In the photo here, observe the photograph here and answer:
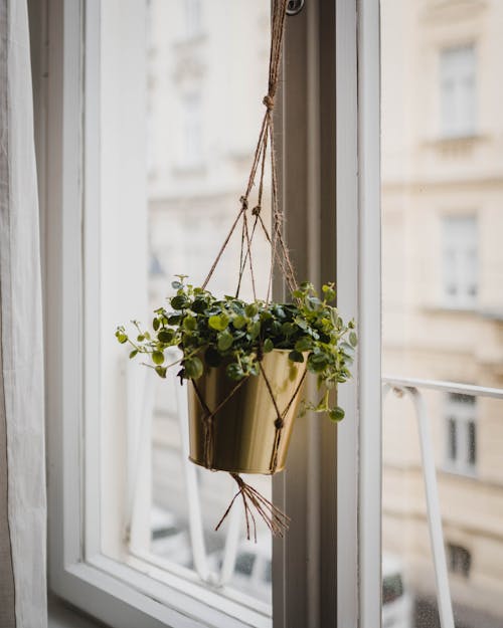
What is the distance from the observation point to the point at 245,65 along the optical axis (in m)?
2.80

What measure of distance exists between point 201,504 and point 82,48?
5.31ft

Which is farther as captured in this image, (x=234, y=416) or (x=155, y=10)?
(x=155, y=10)

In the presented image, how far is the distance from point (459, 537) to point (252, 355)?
1226 mm

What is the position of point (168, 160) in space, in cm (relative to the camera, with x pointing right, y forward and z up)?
(-66, 440, 122)

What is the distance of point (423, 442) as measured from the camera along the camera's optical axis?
4.18 feet

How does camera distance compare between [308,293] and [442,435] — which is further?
[442,435]

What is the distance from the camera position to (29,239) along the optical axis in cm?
99

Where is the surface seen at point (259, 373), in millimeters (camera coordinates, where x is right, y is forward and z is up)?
(9, 645, -69)

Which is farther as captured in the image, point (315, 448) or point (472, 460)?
point (472, 460)

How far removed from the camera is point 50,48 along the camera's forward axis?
130 cm

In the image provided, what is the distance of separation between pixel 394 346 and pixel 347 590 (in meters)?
0.70

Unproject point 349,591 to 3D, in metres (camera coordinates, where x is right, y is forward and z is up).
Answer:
(0.15, 0.85, -0.43)

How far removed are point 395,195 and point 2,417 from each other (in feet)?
3.31

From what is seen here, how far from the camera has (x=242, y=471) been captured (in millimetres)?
662

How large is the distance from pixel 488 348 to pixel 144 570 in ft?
5.39

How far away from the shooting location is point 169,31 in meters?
3.32

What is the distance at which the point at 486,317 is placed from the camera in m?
2.71

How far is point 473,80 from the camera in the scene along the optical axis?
272 cm

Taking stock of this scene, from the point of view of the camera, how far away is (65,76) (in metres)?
1.28

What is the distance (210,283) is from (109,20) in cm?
103

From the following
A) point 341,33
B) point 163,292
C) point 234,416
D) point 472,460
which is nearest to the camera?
point 234,416

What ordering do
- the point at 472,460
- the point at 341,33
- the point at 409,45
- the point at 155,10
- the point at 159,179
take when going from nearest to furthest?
1. the point at 341,33
2. the point at 472,460
3. the point at 409,45
4. the point at 155,10
5. the point at 159,179
